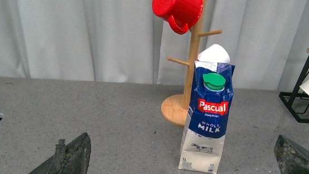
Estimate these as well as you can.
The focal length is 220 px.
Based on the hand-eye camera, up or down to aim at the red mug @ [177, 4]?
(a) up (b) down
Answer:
a
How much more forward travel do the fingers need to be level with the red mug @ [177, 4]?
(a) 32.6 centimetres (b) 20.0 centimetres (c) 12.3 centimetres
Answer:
a
